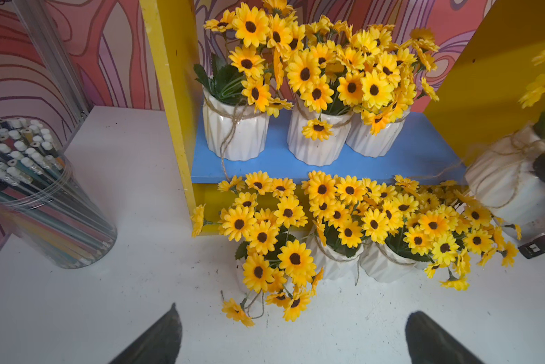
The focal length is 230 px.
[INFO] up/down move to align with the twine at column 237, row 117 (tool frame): Up by 3.9 centimeters.
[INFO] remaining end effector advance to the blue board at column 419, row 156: 34.5 centimeters.
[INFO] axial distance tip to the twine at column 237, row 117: 22.6 centimeters.
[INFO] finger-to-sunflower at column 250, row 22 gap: 24.5 centimeters.
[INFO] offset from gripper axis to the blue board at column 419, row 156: Right by 23.5 centimeters; down by 4.6 centimeters.
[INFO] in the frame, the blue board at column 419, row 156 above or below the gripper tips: Above.
